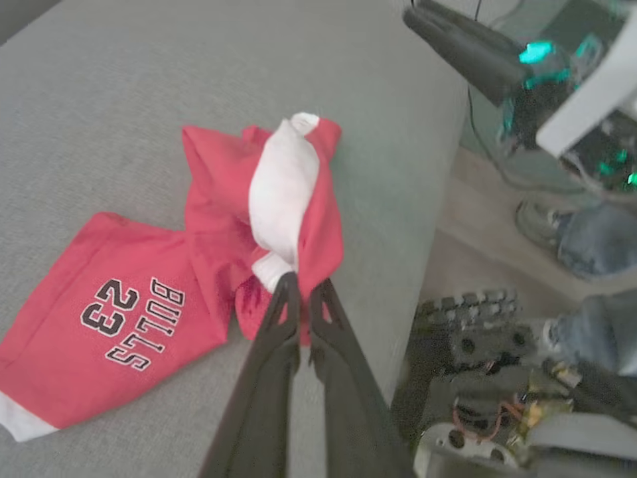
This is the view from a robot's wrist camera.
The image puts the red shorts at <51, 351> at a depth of 0.199 m.
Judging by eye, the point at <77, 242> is 0.235 m from the camera.
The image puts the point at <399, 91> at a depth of 0.444 m.
